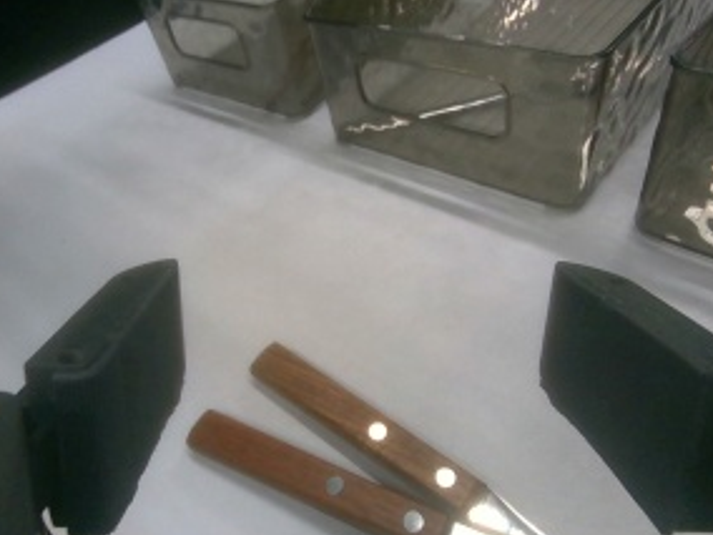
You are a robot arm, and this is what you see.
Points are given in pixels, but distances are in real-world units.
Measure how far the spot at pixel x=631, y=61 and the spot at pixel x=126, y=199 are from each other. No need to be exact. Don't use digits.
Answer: Eleven inches.
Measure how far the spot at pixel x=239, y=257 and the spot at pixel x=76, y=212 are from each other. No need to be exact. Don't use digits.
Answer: Five inches.
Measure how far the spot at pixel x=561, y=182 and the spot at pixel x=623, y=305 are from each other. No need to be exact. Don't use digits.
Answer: Seven inches.
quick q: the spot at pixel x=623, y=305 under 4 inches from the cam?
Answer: Yes.
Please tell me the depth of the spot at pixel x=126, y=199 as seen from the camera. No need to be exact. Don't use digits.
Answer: Thirteen inches.
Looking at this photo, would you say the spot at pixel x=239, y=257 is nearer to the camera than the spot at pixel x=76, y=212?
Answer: Yes.
